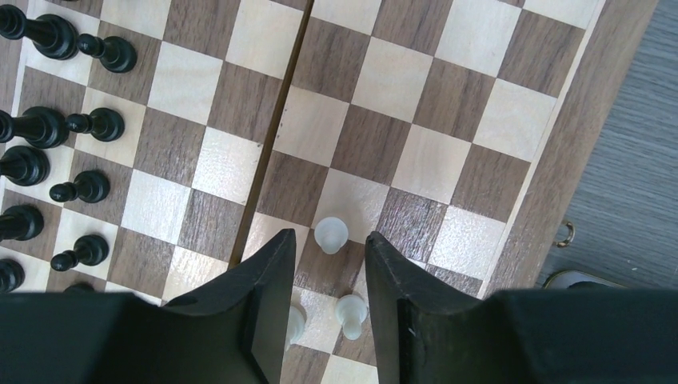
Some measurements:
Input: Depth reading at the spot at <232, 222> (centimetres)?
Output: Depth: 16.8 cm.
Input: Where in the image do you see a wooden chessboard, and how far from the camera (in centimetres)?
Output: <564, 151>, 16.0 cm
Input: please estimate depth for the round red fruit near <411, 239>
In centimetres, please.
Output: I can't spot any round red fruit.
